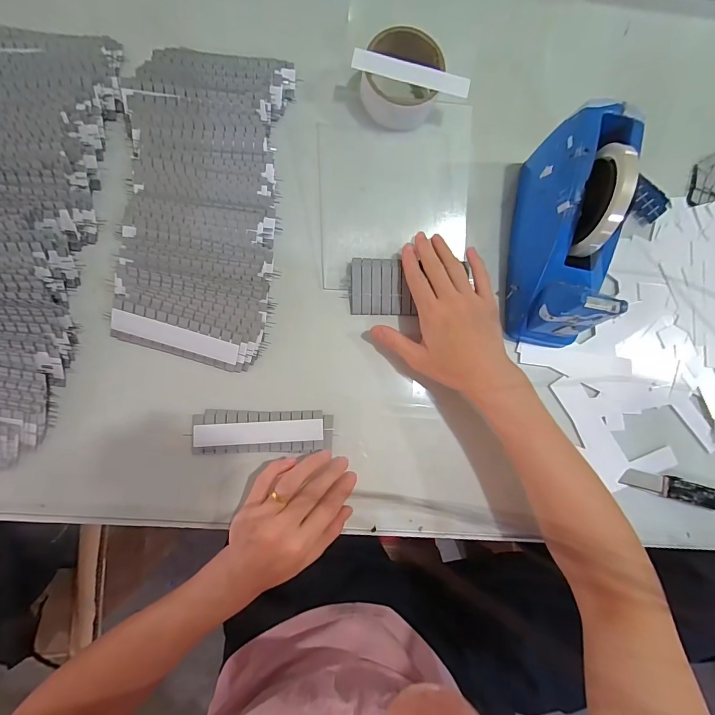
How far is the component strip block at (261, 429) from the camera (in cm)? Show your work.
Edge pixels: (192, 432), (332, 432)
Actual size ≈ 13.9 cm
Apparent size = 332 - 192 = 140 px
Focal length ≈ 370 px
Distance from the camera = focal length × actual size / apparent size = 370 × 13.9 / 140 = 36.7 cm
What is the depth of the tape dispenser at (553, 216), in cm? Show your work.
Edge pixels: (587, 104), (561, 347)
Actual size ≈ 23.9 cm
Apparent size = √((587 - 561)² + (347 - 104)²) = 244 px
Distance from the camera = focal length × actual size / apparent size = 370 × 23.9 / 244 = 36.2 cm
